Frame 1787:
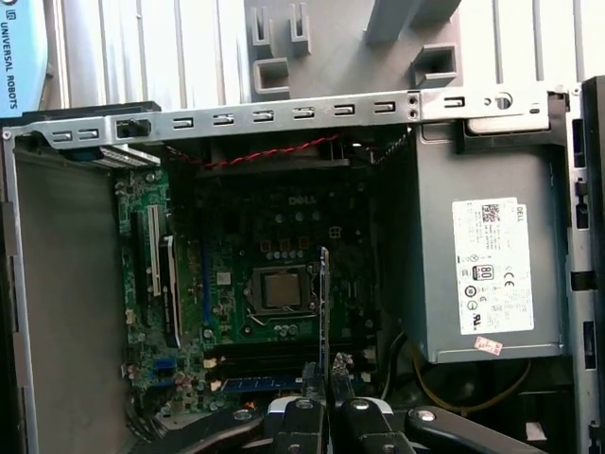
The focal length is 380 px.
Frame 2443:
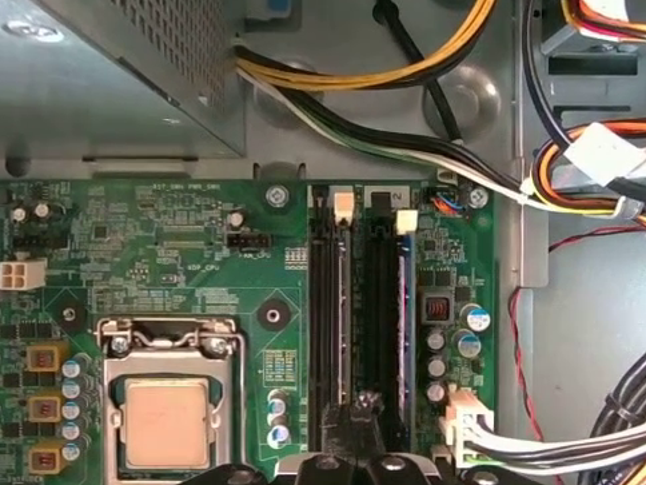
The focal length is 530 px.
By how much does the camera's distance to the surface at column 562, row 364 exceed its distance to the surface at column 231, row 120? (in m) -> 0.039 meters.
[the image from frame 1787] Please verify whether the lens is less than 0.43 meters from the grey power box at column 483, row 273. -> Yes.
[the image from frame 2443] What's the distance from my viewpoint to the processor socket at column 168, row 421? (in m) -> 0.189 meters.
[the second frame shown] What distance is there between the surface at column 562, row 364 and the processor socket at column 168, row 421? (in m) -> 0.150 meters.
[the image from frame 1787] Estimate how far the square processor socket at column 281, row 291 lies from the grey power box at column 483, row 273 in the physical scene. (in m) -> 0.190 meters.
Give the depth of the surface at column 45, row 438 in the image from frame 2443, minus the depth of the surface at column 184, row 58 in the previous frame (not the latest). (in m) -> -0.181 meters.
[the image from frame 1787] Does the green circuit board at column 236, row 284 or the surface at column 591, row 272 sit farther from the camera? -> The green circuit board at column 236, row 284.
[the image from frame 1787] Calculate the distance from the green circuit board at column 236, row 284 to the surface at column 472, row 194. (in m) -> 0.229 meters.
